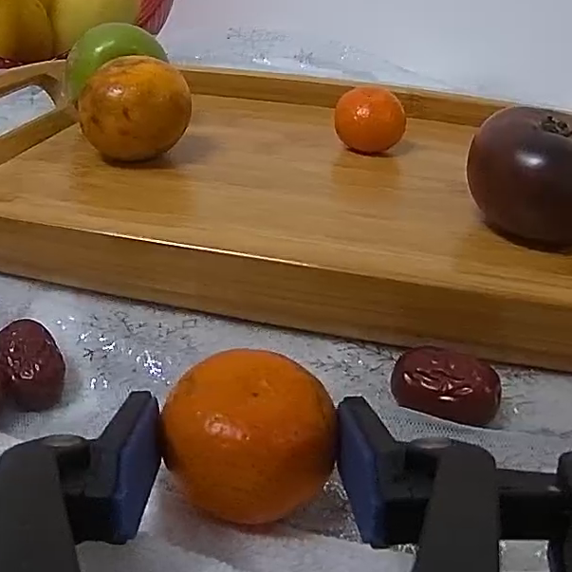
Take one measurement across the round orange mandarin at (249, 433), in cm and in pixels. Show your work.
Actual span ≈ 3.6 cm
Edge pixels: (249, 349), (249, 526)
Span in pixels = 526 - 349 = 177 px
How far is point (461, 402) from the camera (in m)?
0.18
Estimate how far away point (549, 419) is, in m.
0.18
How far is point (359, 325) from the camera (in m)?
0.21
